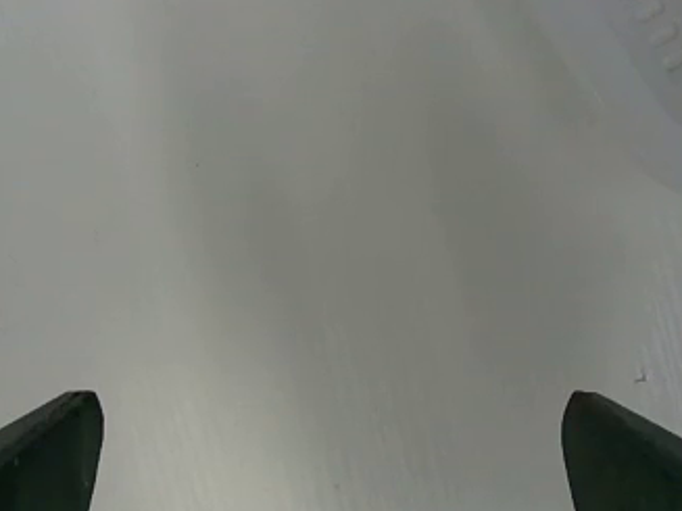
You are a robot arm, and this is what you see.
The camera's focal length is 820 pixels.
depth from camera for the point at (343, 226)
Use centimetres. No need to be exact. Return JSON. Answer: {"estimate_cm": 31}
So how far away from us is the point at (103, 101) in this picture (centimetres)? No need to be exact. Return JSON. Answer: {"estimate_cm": 32}
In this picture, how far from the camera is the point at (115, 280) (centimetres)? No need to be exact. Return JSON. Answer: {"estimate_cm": 32}
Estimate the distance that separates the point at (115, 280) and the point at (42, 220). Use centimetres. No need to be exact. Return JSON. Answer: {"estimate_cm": 4}
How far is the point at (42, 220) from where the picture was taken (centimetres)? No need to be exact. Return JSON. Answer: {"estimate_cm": 32}
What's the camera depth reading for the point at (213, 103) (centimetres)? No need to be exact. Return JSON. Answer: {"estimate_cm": 31}
